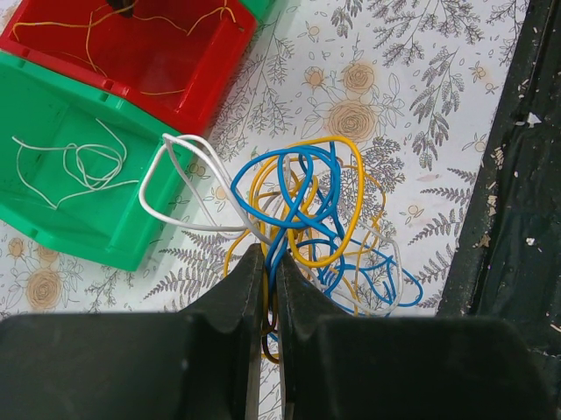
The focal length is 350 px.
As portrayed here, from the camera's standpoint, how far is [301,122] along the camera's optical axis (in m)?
0.304

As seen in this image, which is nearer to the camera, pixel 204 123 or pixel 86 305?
pixel 204 123

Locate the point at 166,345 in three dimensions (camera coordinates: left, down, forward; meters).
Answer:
(0.011, 0.013, 0.034)

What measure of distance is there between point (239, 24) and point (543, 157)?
0.880 feet

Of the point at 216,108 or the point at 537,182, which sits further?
the point at 216,108

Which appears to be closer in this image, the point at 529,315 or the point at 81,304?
the point at 529,315

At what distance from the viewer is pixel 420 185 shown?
0.275 metres

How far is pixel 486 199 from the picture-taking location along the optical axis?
26.9 cm

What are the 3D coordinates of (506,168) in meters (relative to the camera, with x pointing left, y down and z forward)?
(-0.184, -0.036, 0.270)

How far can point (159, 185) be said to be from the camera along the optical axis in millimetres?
279

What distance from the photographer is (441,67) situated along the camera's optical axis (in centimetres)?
28.8

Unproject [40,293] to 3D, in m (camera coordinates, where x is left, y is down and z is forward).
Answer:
(0.224, 0.077, 0.327)

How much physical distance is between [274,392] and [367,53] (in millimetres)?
297

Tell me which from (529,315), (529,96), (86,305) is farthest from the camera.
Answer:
(86,305)

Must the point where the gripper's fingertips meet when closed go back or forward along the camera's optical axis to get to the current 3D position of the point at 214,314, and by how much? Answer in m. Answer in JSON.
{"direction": "back", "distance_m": 0.072}

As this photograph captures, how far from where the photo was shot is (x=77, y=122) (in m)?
0.348

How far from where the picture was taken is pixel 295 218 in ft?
0.435

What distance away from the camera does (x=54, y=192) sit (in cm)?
34.0

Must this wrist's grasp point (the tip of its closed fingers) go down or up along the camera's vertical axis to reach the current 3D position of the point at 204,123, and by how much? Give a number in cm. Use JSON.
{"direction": "up", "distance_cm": 9.4}

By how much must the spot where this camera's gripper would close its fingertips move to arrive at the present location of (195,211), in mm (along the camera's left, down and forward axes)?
(69, -20, 161)

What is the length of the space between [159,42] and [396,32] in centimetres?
23.0

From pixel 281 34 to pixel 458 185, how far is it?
0.209 m

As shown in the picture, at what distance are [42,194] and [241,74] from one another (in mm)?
231

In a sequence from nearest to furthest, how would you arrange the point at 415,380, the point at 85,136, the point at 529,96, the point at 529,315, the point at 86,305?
the point at 415,380 < the point at 529,315 < the point at 529,96 < the point at 86,305 < the point at 85,136

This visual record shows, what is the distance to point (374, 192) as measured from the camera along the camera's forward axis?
0.924 feet

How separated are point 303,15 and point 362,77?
0.285 feet

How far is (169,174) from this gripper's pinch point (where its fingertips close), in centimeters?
16.5
